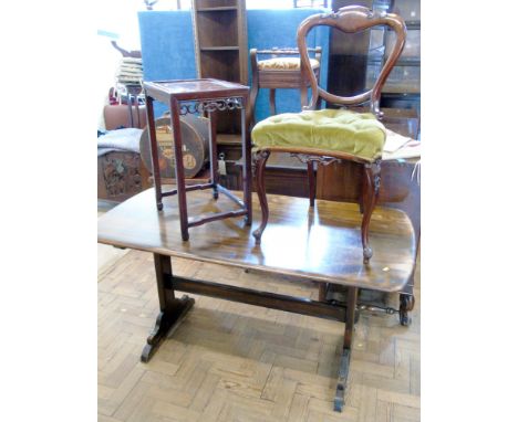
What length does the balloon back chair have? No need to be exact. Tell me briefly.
3 ft end to end.
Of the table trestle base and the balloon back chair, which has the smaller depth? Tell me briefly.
That's the balloon back chair.
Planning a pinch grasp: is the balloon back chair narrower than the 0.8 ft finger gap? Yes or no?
No
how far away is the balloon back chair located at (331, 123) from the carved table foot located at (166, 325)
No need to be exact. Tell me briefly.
Close to 4 ft.
